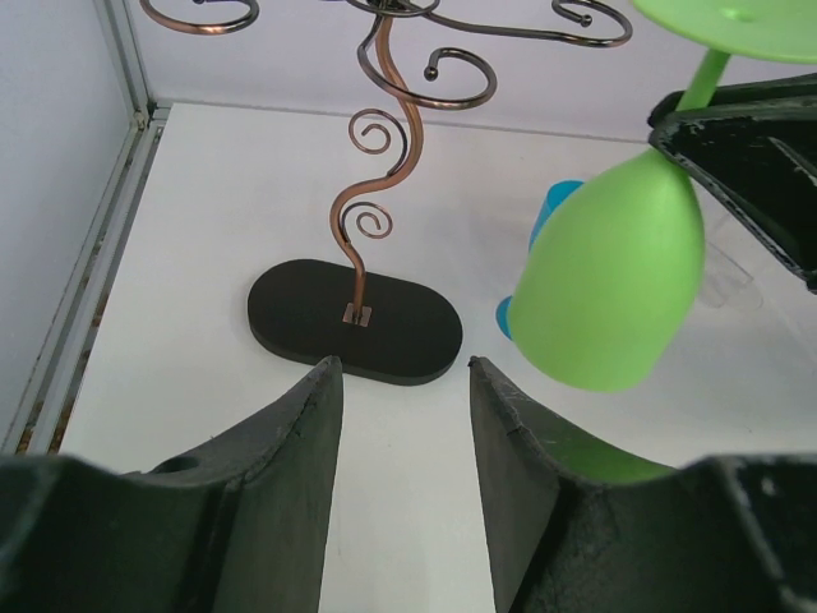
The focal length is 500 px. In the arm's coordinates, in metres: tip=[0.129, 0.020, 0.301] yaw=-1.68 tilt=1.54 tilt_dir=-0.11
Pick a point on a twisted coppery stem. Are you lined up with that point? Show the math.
Twisted coppery stem: pixel (412, 143)
Going straight down, the gripper lands at: (348, 568)
Error right in the image: about 0.014 m
Error up in the image: about 0.218 m
Image right, in the arm's axes = (cos(yaw), sin(yaw)) = (cos(-1.68), sin(-1.68)) = (-0.109, -0.994)
Image up, in the arm's axes = (-sin(yaw), cos(yaw)) = (0.994, -0.109)
Move = error right * image right + error up * image up = 0.014 * (-0.109, -0.994) + 0.218 * (0.994, -0.109) = (0.215, -0.038) m
Goal = tip + move = (0.129, 0.020) + (0.215, -0.038) = (0.344, -0.018) m
Length of the move = sqrt(0.215^2 + (-0.038)^2) = 0.218 m
Lined up (within 0.02 m)? 0.218 >= 0.02, so no
